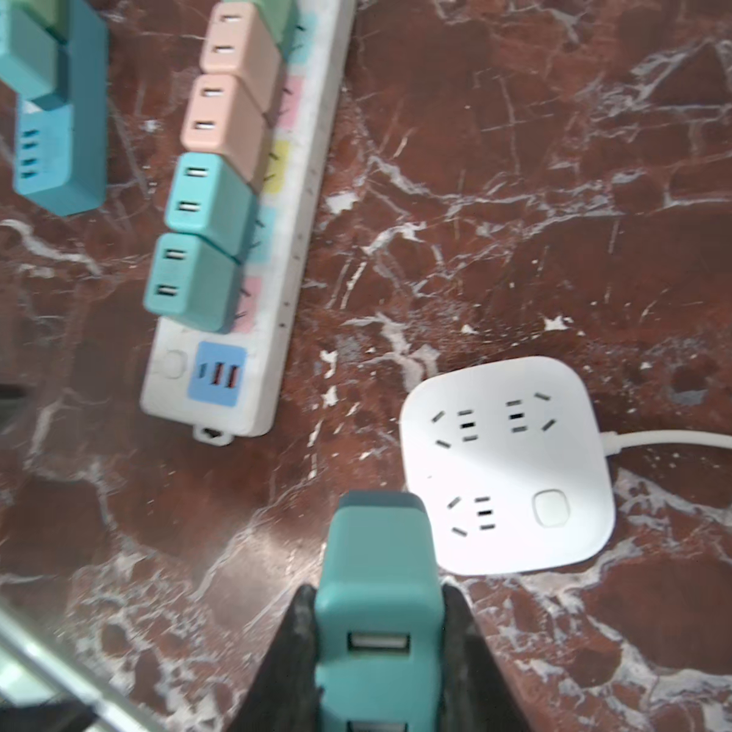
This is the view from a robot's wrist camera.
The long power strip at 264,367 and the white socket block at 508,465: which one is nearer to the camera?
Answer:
The white socket block.
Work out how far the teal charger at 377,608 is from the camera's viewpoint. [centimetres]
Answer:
8.0 cm.
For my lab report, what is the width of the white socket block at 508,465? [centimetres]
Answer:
10.0 cm.
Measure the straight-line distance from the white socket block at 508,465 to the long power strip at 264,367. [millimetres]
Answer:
146 mm.
